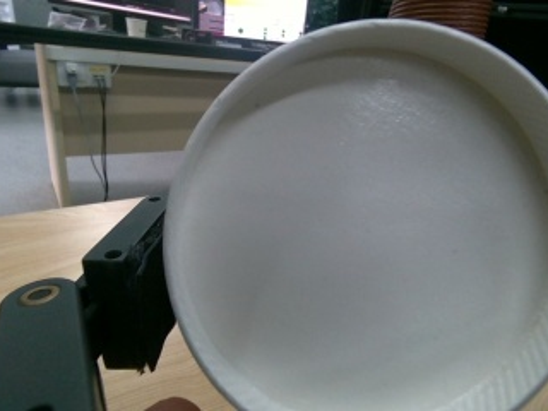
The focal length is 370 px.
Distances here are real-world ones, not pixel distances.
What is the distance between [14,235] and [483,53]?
45.2 cm

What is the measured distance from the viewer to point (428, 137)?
3.21 inches

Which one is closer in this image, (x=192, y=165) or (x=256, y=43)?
(x=192, y=165)

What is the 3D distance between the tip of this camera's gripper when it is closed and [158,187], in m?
2.058

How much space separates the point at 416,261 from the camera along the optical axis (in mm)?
80

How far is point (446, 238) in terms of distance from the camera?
0.260ft

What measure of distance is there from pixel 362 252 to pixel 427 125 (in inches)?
1.25

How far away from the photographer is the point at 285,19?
201.7 cm

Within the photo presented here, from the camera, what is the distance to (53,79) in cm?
132.2

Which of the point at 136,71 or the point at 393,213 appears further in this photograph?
the point at 136,71

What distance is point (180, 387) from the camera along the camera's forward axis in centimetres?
25.9

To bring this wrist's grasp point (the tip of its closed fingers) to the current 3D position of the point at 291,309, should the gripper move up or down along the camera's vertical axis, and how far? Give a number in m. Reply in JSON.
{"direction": "down", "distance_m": 0.021}

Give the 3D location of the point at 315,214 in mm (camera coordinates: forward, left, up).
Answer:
(82, -9, -2)

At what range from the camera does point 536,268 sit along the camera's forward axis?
0.076 meters

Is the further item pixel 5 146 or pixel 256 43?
pixel 5 146

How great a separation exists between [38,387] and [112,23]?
189.1 cm

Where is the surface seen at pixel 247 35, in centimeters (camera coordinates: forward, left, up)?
(197.5, 13.9, 90.5)

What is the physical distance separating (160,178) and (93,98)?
814mm

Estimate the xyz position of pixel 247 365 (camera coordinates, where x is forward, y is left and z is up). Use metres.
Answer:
(0.079, 0.006, -0.034)

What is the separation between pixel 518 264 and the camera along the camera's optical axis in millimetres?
78

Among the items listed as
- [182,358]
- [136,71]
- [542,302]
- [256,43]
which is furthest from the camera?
[256,43]

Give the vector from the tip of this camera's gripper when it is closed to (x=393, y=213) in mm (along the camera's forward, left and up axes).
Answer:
(-30, -12, 0)

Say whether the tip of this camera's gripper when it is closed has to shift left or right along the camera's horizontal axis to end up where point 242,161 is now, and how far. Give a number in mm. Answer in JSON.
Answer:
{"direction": "left", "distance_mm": 21}

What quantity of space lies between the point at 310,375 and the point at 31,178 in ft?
7.449

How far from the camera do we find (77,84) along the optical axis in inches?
52.86

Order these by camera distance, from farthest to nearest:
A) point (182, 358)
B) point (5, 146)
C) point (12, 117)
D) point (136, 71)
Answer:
point (12, 117) → point (5, 146) → point (136, 71) → point (182, 358)
